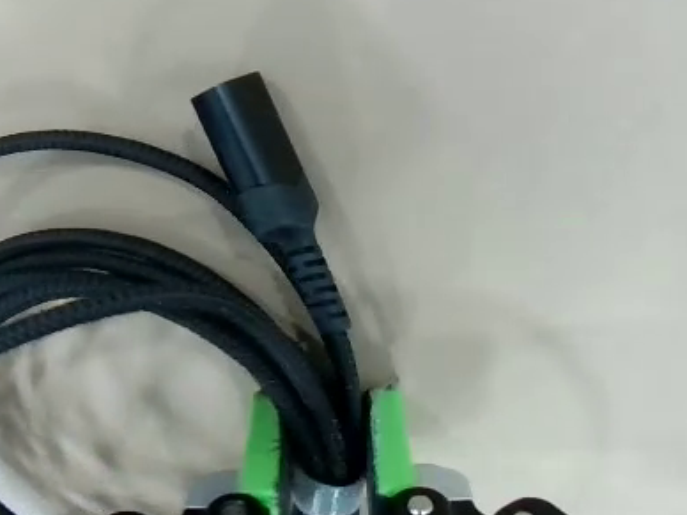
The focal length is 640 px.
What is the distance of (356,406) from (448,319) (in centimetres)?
2.9

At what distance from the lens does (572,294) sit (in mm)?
141

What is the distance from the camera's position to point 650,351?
0.145 m

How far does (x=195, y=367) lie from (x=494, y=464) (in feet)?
0.266

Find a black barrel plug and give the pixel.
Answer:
[247,124]

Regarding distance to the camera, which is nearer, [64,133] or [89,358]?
[64,133]

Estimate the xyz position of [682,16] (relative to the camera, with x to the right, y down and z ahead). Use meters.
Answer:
(0.072, -0.051, 0.117)

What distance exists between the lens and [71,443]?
0.165 meters

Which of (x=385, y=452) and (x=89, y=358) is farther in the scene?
(x=89, y=358)

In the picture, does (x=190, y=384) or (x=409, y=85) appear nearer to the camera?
(x=409, y=85)

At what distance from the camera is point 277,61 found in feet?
0.414

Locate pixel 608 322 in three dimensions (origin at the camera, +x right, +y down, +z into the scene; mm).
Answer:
(63, 15, 143)

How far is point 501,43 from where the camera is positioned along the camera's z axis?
12.2 centimetres

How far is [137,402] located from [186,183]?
0.061 m

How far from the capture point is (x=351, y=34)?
0.124 metres

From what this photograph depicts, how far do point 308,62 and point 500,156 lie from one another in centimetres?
4.4

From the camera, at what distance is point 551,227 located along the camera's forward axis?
13.6 centimetres

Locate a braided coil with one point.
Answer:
[32,312]

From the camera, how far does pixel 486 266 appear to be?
0.459 feet

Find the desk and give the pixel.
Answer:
(650, 98)
